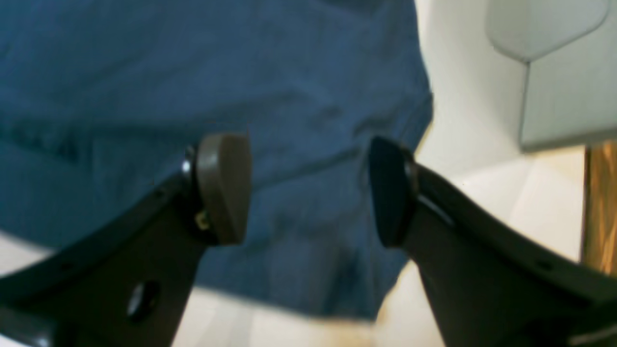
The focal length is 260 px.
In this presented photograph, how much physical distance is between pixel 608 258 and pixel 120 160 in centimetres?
48.5

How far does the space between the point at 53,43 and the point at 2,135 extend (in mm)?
70

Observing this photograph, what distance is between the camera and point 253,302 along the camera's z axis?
190 mm

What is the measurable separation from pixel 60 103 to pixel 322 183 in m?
0.190

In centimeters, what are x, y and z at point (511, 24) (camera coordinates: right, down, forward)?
(22.4, -16.5, 28.9)

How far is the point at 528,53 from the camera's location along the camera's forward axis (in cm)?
28.2

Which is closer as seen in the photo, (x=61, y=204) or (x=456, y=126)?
(x=61, y=204)

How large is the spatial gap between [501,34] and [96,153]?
39.1 cm

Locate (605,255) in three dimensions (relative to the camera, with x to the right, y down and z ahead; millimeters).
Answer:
(328, 90, 286)

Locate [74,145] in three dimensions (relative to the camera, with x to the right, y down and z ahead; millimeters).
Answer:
(-155, -19, 173)

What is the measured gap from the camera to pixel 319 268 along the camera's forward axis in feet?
0.671

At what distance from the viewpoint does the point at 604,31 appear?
218mm

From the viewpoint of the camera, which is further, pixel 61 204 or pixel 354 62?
pixel 354 62

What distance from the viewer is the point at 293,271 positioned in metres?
0.199

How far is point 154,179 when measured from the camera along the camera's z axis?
0.603 feet

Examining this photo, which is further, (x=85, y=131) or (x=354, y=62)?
(x=354, y=62)

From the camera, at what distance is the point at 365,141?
0.228 meters

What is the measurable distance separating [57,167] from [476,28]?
0.386 m

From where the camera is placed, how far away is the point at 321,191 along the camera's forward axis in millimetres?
213

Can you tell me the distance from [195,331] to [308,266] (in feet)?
0.290

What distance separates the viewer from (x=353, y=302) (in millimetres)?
208
